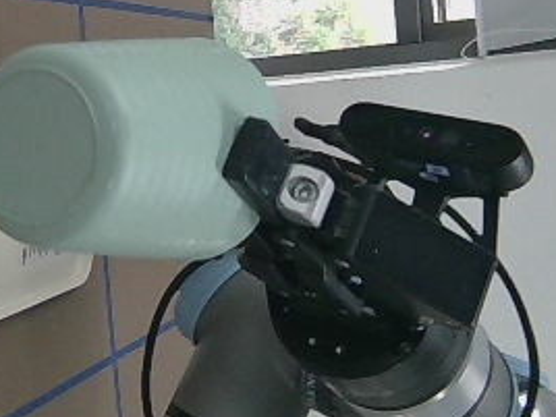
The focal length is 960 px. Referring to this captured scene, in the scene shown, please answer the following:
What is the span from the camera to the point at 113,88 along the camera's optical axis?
33.0cm

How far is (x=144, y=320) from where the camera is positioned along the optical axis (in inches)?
45.03

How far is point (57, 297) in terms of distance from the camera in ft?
3.161

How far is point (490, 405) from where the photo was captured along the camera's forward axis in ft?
1.730

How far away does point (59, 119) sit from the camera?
13.08 inches

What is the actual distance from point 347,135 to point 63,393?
603mm

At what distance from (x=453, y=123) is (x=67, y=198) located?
0.184 meters

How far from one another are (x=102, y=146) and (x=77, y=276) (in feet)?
2.272

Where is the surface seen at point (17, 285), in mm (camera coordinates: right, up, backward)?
(-244, -72, -890)

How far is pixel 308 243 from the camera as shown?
0.385m

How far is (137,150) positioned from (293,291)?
4.91 inches

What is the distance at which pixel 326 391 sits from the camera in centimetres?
54.5

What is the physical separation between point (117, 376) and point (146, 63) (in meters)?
0.778

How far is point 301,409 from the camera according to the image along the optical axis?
539 millimetres

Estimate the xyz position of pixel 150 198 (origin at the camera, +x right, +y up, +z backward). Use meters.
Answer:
(-0.046, 0.004, -0.342)

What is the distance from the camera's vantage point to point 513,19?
2.338m

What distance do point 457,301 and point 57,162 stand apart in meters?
0.180

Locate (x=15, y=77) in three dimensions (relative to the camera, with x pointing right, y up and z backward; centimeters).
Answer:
(-9.5, 4.7, -33.9)
